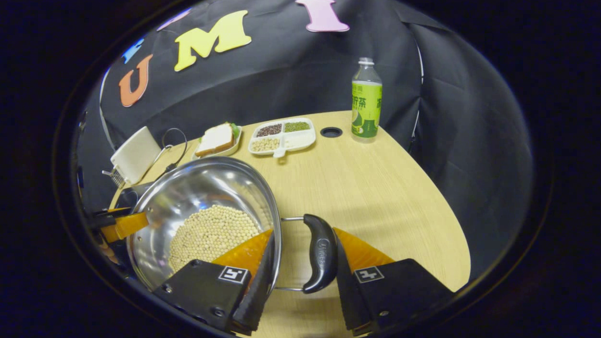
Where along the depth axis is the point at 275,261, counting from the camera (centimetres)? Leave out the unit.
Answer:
9.2
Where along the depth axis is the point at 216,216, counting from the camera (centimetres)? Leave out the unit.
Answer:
19.2
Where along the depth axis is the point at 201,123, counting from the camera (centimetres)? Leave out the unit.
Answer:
54.6
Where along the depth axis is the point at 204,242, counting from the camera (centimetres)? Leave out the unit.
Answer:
16.0
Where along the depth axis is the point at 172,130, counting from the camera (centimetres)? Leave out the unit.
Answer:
51.6
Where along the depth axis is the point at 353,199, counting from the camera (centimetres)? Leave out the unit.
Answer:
20.8
